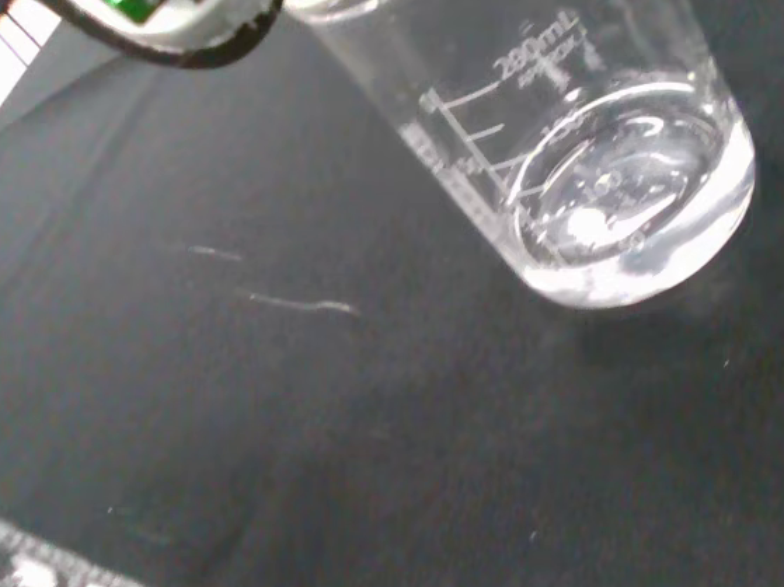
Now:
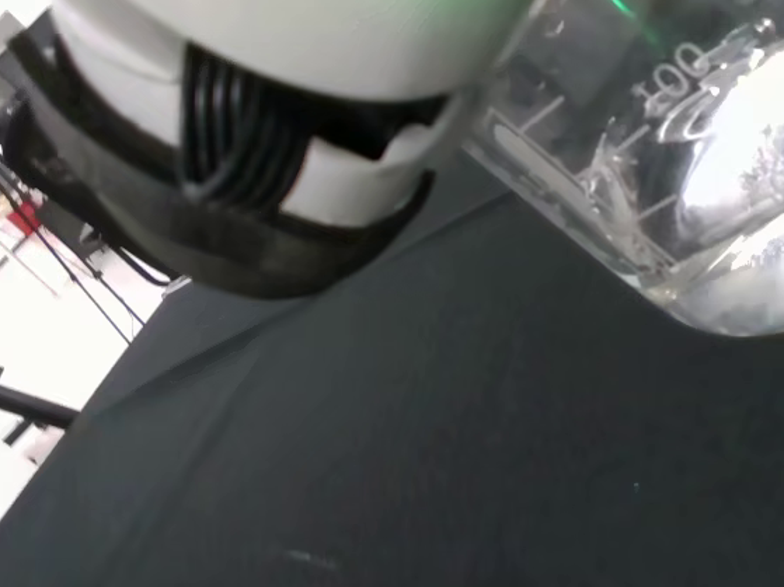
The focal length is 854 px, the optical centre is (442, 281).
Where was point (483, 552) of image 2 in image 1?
[381, 235]
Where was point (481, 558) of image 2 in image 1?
[379, 240]
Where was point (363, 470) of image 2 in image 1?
[268, 169]
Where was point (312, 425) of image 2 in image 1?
[217, 130]
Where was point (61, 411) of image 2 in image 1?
out of view
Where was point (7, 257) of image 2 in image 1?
out of view
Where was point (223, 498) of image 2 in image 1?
[128, 202]
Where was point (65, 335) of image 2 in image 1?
out of view
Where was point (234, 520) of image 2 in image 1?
[140, 222]
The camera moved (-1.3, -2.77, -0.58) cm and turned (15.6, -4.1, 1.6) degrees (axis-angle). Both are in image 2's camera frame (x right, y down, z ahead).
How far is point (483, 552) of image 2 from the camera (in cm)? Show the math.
Match in image 1: (381, 235)
Lens distortion: small
With the camera's turn undone = (381, 235) rotated by (-15.6, 4.1, -1.6) degrees = (444, 471)
Disparity in y = 471 - 552 = -81 px
Pixels from centre = 471 - 281 = 190 px
Depth = (focal length × move down - pixels from centre × move ahead) / disparity = (854 × (-2.77) - 190 × (-0.58)) / (-81) = (-2365.58 - (-110.2)) / (-81) = -2255.38 / (-81) = 27.8 cm
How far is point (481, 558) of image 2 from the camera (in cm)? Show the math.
Match in image 1: (379, 240)
Lens distortion: small
With the camera's turn undone = (379, 240) rotated by (-15.6, 4.1, -1.6) degrees = (442, 477)
Disparity in y = 477 - 558 = -81 px
Pixels from centre = 477 - 281 = 196 px
Depth = (focal length × move down - pixels from centre × move ahead) / disparity = (854 × (-2.77) - 196 × (-0.58)) / (-81) = (-2365.58 - (-113.68)) / (-81) = -2251.9 / (-81) = 27.8 cm
